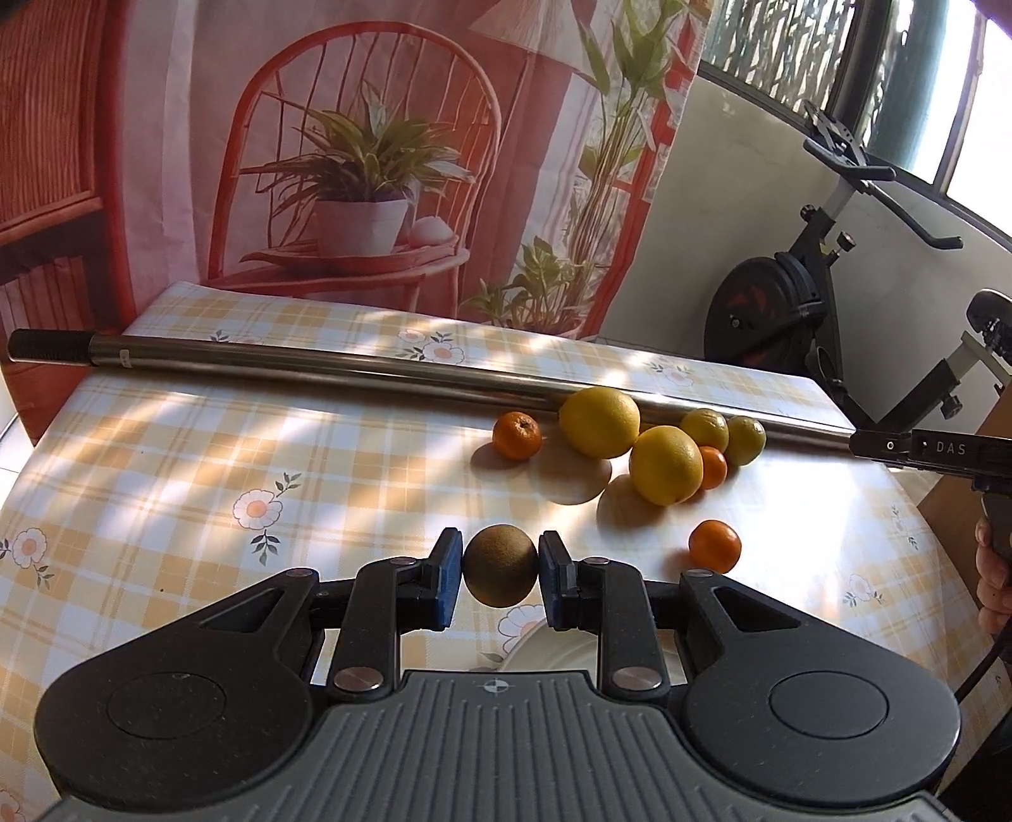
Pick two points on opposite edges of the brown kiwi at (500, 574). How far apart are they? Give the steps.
Physical span ~ 2.6 cm
Endpoints: (500, 524), (500, 608)
Apparent span = 608 - 524 = 84 px
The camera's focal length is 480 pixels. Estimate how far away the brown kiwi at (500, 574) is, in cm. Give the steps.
Distance = focal length * physical span / apparent span = 480 * 2.6 / 84 = 14.9 cm
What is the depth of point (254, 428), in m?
0.302
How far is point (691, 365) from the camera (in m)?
0.545
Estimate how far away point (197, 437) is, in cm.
28.1
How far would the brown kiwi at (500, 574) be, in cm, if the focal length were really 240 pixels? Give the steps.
Distance = focal length * physical span / apparent span = 240 * 2.6 / 84 = 7.4 cm
